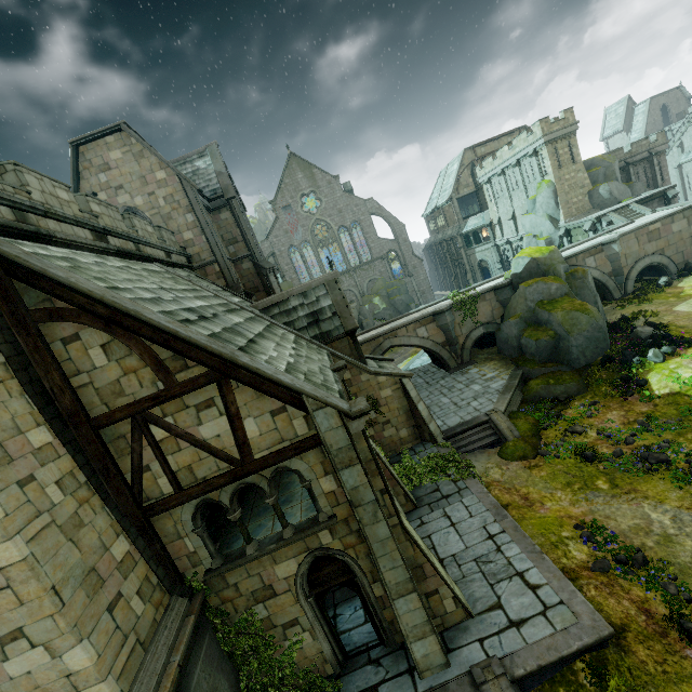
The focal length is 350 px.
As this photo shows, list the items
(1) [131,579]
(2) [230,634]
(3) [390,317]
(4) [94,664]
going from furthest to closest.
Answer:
(3) [390,317] > (2) [230,634] > (1) [131,579] > (4) [94,664]

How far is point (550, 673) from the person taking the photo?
8258 mm

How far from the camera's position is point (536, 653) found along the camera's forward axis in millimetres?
8219

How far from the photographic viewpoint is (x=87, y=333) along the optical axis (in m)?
7.47

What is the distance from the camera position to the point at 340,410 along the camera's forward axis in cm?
809

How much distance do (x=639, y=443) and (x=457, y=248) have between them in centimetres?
4611

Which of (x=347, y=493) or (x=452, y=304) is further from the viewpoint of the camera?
(x=452, y=304)

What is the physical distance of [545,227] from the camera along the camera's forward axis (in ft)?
126

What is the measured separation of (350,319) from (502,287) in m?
14.3

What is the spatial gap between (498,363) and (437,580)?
61.5ft

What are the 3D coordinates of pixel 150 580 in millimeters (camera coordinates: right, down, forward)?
(-4418, 5299, 7832)

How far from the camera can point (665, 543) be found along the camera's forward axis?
10508mm

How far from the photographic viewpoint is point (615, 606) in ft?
30.2

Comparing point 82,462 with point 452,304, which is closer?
point 82,462

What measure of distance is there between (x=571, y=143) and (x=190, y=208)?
38795 millimetres

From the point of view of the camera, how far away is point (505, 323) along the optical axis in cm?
2483

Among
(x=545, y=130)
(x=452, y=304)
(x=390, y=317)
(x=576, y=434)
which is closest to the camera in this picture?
(x=576, y=434)

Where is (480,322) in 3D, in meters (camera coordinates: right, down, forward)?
(10.46, -1.81, 26.88)

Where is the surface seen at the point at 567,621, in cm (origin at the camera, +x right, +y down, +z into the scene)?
(548, 682, 857)

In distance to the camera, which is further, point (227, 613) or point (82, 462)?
point (227, 613)

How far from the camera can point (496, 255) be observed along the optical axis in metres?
51.1

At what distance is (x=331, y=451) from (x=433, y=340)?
782 inches

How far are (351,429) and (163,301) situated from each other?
21.6 feet
